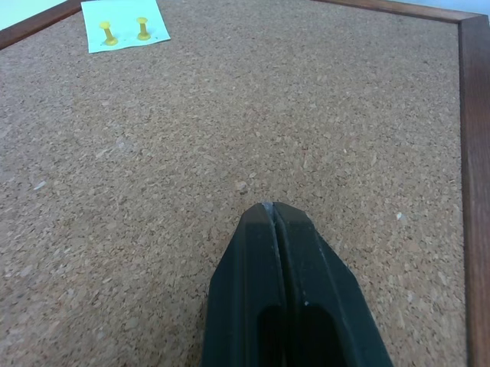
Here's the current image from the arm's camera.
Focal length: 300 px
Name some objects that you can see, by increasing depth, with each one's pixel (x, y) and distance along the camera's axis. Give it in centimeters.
1. cork board: [127, 177]; 11.7 cm
2. yellow push pin: [111, 40]; 18.9 cm
3. yellow push pin: [144, 35]; 19.3 cm
4. light green sticky note: [122, 14]; 21.3 cm

